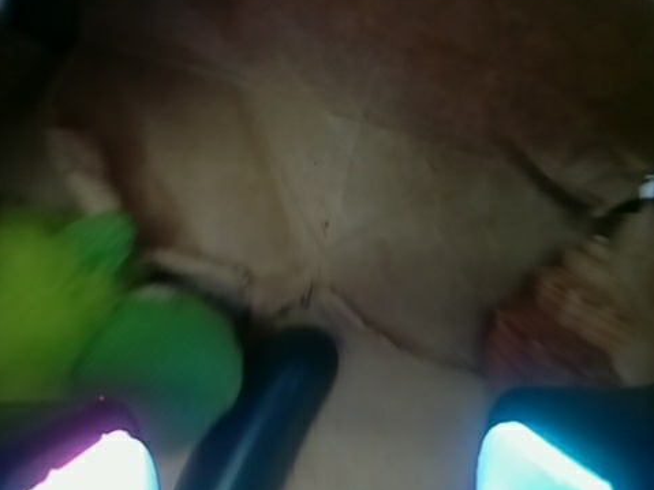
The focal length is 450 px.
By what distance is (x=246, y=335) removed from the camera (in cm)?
10.9

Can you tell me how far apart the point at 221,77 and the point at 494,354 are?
0.334 feet

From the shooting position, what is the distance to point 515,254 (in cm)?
13.1

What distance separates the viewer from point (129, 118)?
0.11 meters

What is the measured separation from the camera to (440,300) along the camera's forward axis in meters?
0.13

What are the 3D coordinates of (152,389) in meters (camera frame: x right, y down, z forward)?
(-0.034, 0.028, 0.083)

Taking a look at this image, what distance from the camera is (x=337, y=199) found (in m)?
0.12

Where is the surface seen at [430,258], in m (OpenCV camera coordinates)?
(0.029, 0.004, 0.127)

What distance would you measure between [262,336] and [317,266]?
24mm

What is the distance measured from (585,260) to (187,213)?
101 millimetres

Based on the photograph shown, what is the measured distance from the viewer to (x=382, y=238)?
0.12 metres

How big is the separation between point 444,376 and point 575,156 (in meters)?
0.07

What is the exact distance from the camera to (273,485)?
3.91 inches

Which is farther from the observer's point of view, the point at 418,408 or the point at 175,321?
the point at 418,408

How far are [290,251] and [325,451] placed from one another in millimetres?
53

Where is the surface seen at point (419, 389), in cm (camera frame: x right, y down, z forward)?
(2.5, 3.9, 12.2)

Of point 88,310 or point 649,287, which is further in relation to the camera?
point 649,287

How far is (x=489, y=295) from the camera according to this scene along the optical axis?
128mm

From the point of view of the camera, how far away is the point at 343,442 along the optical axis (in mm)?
116

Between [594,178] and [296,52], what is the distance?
0.290ft

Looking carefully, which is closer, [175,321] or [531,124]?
[175,321]
